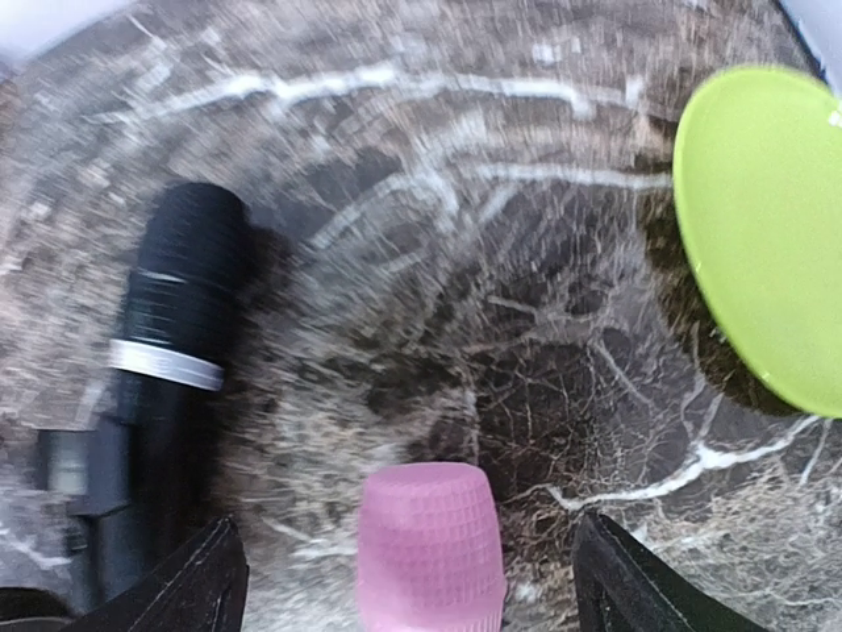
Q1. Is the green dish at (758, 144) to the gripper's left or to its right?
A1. right

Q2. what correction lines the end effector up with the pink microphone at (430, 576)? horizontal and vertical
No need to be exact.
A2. 1 cm right / 2 cm down

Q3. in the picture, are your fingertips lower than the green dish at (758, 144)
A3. yes

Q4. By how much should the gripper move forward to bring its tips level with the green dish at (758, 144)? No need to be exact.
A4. 10 cm

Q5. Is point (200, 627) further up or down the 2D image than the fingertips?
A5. down

